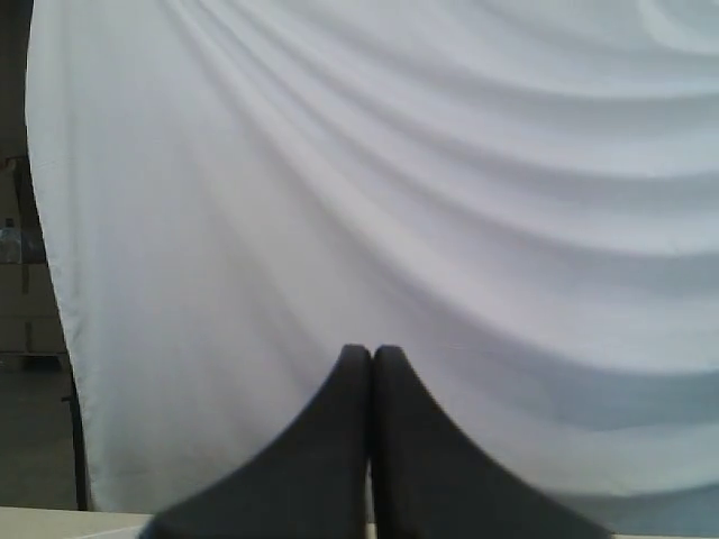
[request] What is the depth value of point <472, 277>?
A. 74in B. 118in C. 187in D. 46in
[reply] D
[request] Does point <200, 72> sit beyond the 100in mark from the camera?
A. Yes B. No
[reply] B
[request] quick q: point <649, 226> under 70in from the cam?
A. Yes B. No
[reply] A
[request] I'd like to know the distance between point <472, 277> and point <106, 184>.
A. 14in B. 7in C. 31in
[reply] C
